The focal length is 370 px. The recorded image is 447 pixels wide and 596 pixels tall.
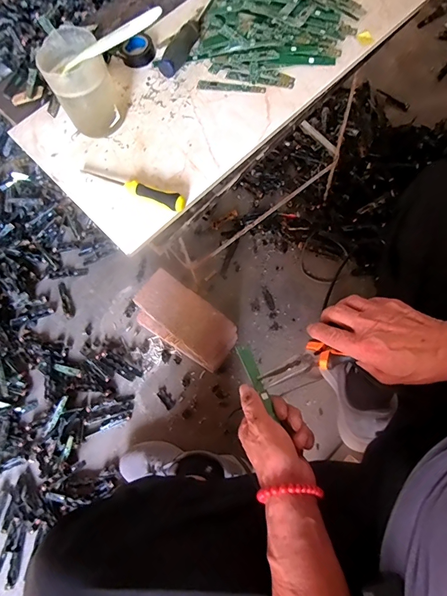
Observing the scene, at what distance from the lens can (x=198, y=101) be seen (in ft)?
1.727

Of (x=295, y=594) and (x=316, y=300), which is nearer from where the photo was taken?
(x=295, y=594)

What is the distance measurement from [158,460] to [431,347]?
548 millimetres

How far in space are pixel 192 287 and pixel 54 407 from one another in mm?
396

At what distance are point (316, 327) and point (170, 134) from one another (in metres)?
0.325

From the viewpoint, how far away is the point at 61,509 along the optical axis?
73.4cm

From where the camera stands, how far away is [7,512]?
2.481ft

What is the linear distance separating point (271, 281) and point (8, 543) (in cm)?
76.7

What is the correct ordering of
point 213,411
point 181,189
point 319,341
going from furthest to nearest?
point 213,411 > point 181,189 > point 319,341

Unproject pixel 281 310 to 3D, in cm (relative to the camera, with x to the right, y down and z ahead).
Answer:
(13.4, 2.8, 86.2)

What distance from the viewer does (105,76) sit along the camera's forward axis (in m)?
0.466

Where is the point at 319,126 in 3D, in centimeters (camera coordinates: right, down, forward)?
(24.8, -44.0, 96.3)

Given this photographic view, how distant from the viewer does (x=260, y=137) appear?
1.644ft

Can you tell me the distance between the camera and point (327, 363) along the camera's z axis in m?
0.402

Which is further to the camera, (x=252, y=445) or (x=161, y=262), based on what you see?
(x=161, y=262)

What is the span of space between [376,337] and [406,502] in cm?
14.7

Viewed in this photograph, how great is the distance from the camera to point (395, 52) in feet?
3.303

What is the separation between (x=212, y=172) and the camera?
487 millimetres

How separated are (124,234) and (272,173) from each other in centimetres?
62.7

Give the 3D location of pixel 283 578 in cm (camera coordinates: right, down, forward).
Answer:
(4.8, 22.6, 30.1)

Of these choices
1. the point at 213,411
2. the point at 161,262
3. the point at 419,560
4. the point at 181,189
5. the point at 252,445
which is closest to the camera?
the point at 419,560

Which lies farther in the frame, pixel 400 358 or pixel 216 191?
pixel 216 191

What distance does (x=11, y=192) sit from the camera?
99.3 cm
